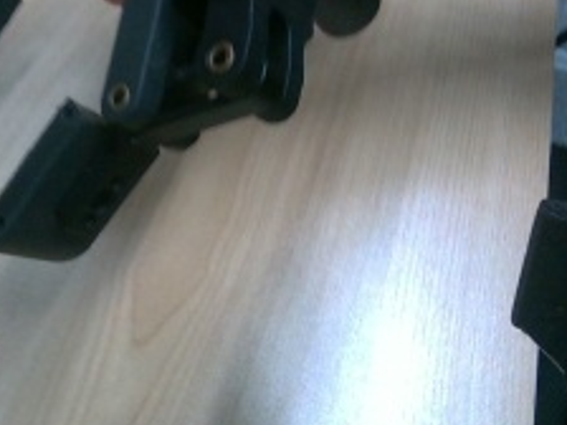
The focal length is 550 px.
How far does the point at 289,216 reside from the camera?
0.682 ft

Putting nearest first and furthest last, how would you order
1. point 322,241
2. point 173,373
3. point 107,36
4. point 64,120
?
point 64,120 < point 173,373 < point 322,241 < point 107,36

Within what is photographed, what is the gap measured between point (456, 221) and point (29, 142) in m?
0.167

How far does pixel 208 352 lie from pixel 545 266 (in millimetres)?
113

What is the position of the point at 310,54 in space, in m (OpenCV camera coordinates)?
(0.011, -0.071, 0.249)

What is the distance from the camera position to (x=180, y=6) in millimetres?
106

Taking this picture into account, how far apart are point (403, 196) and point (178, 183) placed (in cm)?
8.7

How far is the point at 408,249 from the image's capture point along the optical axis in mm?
211

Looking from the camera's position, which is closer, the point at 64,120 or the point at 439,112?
the point at 64,120

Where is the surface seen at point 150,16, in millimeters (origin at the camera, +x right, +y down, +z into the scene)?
(-25, -38, 102)

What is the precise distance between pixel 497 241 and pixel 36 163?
17.4 cm

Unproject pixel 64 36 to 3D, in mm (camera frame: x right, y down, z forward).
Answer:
(-96, -77, 227)

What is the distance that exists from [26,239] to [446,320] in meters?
0.146

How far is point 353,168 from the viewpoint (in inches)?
8.81

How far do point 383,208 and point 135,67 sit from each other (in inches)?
5.37

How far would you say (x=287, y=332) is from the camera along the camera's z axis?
0.187m

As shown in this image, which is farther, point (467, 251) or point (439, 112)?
point (439, 112)

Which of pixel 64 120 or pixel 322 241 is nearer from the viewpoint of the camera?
pixel 64 120

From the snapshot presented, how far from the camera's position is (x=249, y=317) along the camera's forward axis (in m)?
0.186

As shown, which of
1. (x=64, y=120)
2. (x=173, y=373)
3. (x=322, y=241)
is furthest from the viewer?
(x=322, y=241)

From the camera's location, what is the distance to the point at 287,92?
10.6 cm

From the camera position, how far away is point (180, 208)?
0.200 m

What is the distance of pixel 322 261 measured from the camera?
202mm
